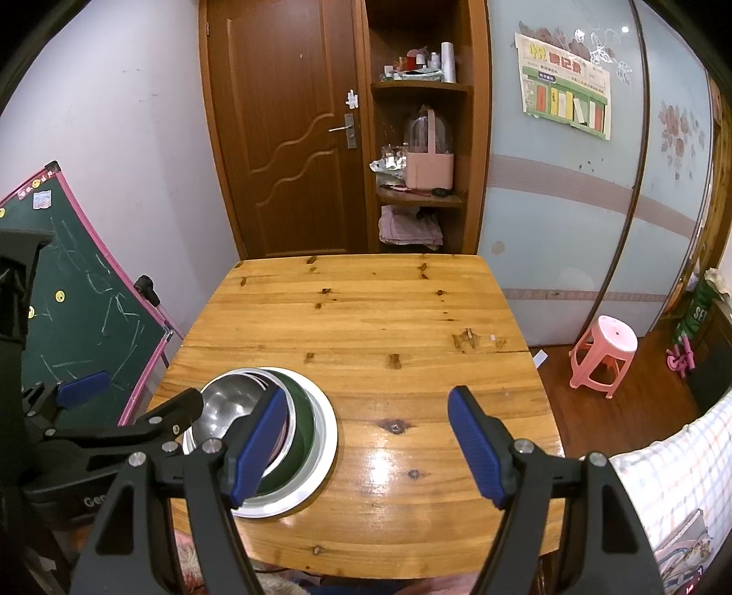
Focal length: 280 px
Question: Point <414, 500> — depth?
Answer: 0.273 metres

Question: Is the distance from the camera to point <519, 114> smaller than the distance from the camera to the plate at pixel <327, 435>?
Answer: Nope

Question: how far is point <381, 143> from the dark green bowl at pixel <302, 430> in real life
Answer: 1.392 metres

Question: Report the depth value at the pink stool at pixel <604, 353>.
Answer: 0.899 metres

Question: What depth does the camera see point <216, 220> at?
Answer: 1.401 metres

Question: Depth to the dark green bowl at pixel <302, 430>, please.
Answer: 0.299 metres

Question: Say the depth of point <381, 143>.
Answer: 1.243 metres

